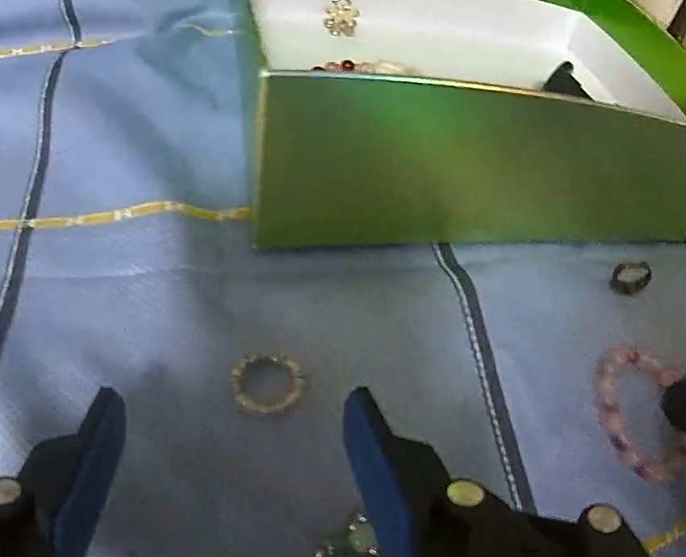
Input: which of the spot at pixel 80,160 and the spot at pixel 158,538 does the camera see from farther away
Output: spot at pixel 80,160
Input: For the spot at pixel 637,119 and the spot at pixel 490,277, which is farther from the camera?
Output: spot at pixel 490,277
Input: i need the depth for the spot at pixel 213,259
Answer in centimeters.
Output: 17.2
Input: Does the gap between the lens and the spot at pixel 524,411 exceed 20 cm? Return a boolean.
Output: false
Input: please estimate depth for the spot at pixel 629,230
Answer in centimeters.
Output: 21.0
